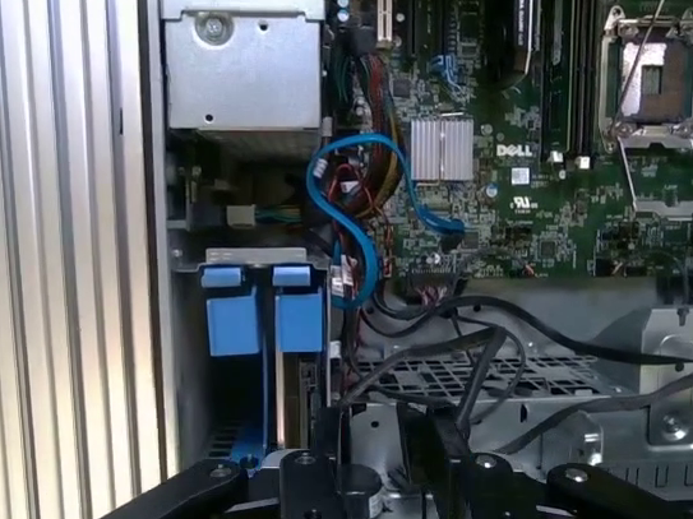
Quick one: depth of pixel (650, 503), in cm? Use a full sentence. The estimated depth of pixel (650, 503) from the camera is 9.5 centimetres.
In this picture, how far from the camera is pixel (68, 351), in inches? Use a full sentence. Measured from the camera, pixel (68, 351) is 14.5 inches away.
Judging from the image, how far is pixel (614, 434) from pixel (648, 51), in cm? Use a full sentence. Measured point to point, pixel (614, 434) and pixel (648, 51) are 26.9 centimetres apart.
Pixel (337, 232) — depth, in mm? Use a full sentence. The estimated depth of pixel (337, 232) from the camera is 299 millimetres.
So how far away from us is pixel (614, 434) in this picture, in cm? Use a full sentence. The depth of pixel (614, 434) is 30.2 centimetres.
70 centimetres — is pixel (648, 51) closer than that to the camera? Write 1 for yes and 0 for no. 1
